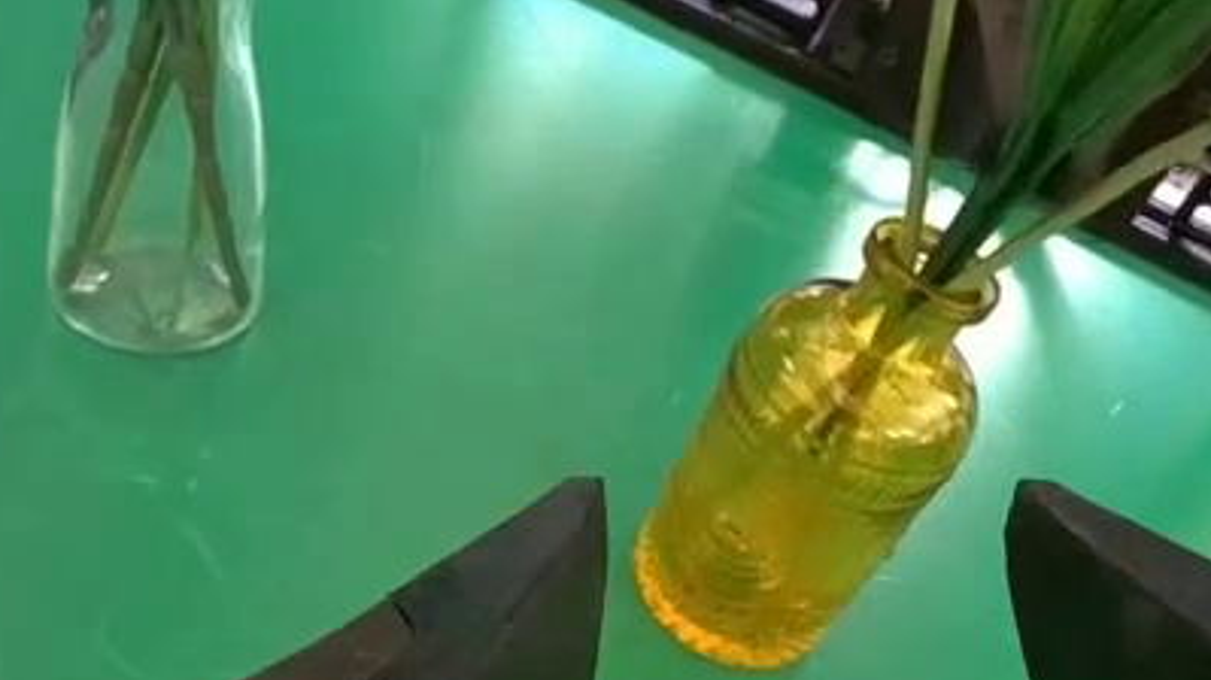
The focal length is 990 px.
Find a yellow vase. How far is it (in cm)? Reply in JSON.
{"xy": [808, 475], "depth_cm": 22.4}
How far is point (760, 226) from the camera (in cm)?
48.1
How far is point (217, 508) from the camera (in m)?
0.257
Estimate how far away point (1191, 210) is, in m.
0.663
